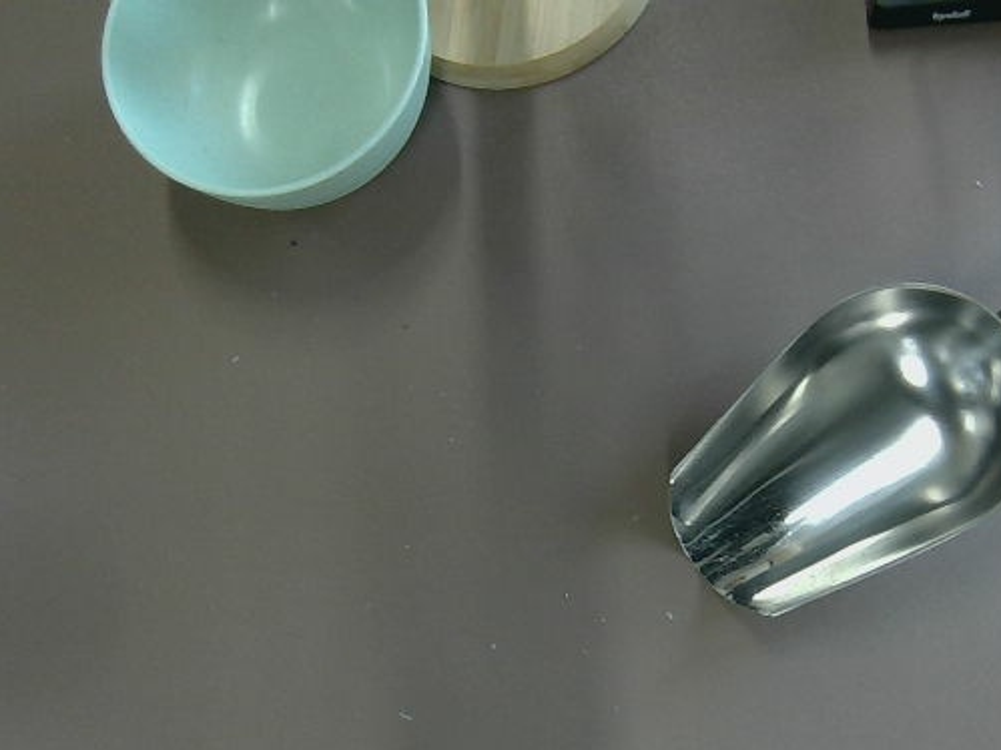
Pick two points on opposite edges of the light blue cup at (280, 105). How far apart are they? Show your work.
Real size: about 12.5 cm
Edge pixels: (111, 105), (422, 105)
Size in the image = 422 - 111 = 311 px
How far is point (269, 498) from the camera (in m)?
0.405
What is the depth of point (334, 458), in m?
0.405
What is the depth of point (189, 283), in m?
0.420
